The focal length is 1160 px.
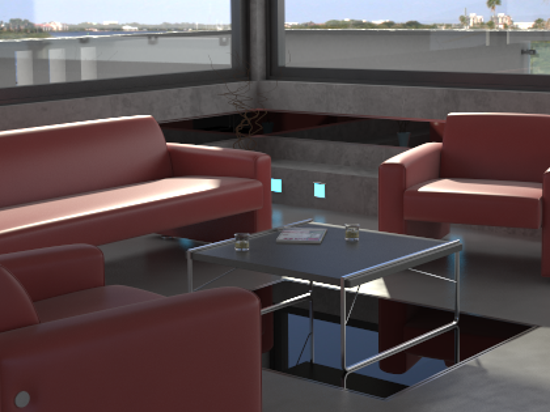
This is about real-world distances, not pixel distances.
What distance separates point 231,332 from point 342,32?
235 inches

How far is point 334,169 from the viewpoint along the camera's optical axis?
9.35 meters

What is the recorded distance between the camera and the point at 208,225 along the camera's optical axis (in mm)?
7822

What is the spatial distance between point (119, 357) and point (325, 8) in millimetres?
6431

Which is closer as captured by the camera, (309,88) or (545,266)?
(545,266)

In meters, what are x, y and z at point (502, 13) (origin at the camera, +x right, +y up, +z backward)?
(1.69, 1.43, -8.68)

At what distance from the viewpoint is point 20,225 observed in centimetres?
600

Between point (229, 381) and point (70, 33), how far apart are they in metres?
5.03

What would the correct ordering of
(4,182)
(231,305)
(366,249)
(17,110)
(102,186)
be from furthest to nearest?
1. (17,110)
2. (102,186)
3. (4,182)
4. (366,249)
5. (231,305)

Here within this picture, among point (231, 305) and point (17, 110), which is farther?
point (17, 110)

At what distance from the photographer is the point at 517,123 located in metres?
7.63

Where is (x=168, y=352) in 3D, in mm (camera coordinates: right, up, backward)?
(-346, -472, -3779)

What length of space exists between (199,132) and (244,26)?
1101 mm

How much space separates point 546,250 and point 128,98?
3.48m

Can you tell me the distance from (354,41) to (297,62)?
0.61 metres

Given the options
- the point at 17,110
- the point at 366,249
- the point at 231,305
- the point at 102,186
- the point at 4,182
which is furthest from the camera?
the point at 17,110

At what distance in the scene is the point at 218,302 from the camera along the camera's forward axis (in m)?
3.93

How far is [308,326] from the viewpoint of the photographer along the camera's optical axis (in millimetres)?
6026

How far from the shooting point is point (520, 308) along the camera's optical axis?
20.9 ft

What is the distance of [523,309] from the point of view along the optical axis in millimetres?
6330

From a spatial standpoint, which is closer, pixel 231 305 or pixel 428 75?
pixel 231 305

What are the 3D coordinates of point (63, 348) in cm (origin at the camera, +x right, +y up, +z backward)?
(-64, -43, -352)

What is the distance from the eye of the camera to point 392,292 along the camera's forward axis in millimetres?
6692
